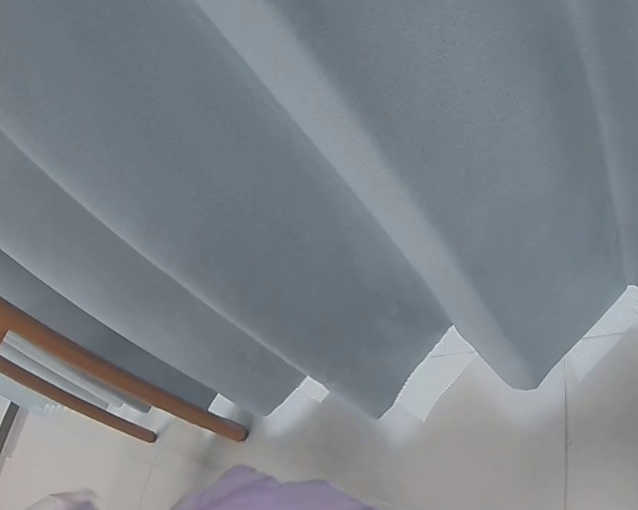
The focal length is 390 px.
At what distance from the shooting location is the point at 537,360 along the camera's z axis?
0.881 ft

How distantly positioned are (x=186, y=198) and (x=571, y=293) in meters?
0.288

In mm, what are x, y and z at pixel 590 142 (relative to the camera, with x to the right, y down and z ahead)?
(163, -80, 206)

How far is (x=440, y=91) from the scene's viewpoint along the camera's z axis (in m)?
0.172

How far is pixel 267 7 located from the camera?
5.57 inches

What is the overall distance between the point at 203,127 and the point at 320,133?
12.2 centimetres

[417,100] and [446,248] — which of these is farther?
[446,248]

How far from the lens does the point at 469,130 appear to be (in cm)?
18.3

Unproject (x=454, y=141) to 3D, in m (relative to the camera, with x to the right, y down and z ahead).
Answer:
(0.063, -0.057, 0.183)

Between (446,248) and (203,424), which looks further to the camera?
(203,424)

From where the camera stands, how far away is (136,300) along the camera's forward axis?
0.440m

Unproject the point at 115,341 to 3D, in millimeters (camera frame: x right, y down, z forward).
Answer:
(-306, 114, 570)

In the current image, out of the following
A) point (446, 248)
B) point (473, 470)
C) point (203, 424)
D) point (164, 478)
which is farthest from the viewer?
point (164, 478)

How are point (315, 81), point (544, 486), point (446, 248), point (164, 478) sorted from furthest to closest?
1. point (164, 478)
2. point (544, 486)
3. point (446, 248)
4. point (315, 81)

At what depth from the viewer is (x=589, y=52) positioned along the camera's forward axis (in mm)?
178

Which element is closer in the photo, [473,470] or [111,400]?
[473,470]

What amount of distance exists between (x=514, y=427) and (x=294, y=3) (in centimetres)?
37.0

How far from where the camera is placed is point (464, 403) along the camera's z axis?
37.5cm

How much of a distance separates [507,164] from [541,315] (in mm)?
124

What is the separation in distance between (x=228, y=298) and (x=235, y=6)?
20.8 cm

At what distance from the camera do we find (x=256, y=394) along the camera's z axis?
0.530 meters

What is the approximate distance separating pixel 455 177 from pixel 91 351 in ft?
1.614

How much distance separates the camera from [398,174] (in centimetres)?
18.0
